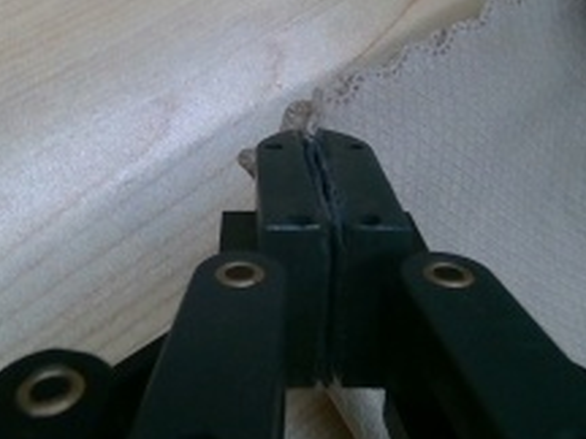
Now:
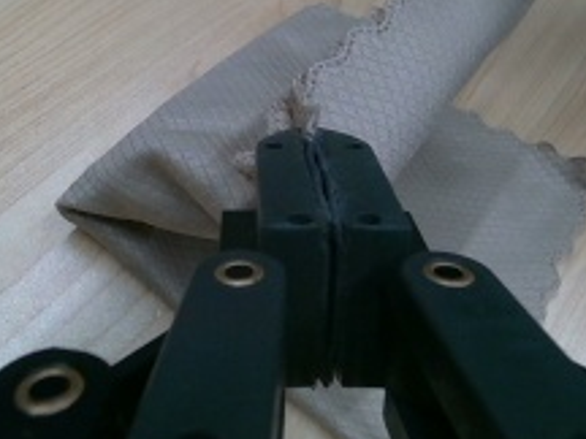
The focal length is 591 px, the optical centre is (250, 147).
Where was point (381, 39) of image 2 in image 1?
moved
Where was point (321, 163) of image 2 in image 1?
on the gripper
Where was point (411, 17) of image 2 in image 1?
moved
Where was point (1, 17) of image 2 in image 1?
hidden
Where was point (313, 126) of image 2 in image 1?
moved
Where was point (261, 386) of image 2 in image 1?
on the gripper
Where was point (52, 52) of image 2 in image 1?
hidden
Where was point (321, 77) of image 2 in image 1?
moved
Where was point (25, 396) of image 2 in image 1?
on the gripper
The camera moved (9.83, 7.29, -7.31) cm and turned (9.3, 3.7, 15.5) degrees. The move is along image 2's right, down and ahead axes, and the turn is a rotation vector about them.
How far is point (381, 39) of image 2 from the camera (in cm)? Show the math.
Match in image 1: it moved, so can't triangulate
Depth by eye ≈ 12.6 cm
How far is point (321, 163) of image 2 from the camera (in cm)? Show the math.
Match in image 1: it moves with the camera, so can't triangulate
Depth by eye ≈ 9.2 cm
